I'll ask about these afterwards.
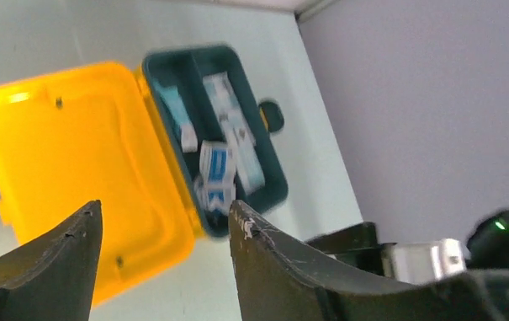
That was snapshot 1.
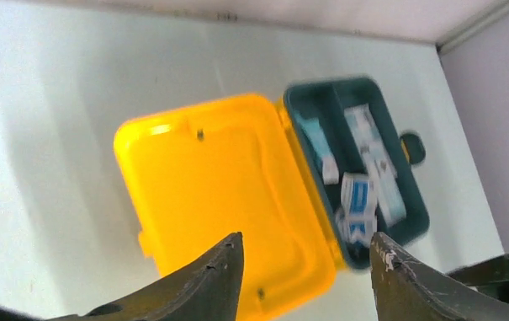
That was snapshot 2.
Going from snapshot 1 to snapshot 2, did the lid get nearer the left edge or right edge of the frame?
right edge
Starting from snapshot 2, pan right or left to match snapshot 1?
right
